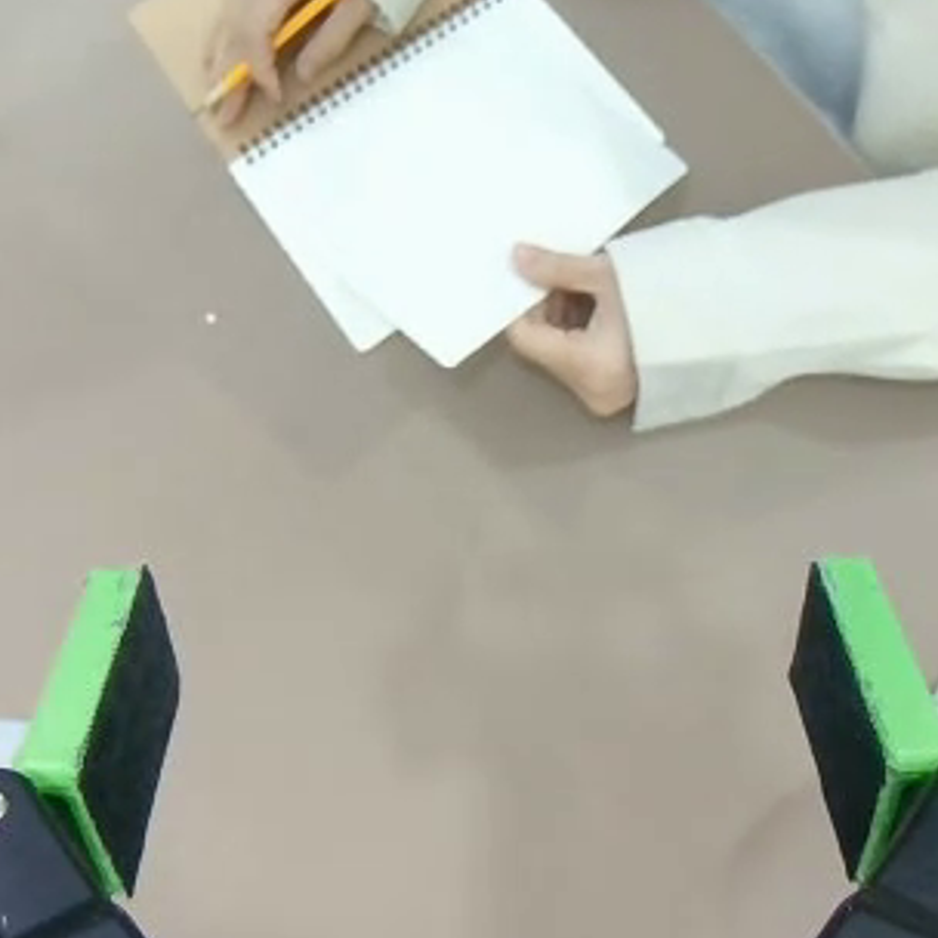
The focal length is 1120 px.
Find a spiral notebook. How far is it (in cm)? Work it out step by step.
Position in the image: (467, 137)
Edges: (299, 273), (594, 59)
Size in the image = √((594 - 299)² + (273 - 59)²) = 364 px
True size ≈ 20.8 cm
Depth = focal length × true size / size in the image = 1120 × 20.8 / 364 = 64.0 cm
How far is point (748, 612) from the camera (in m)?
0.545
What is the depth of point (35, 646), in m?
0.534
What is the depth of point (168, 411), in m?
0.574
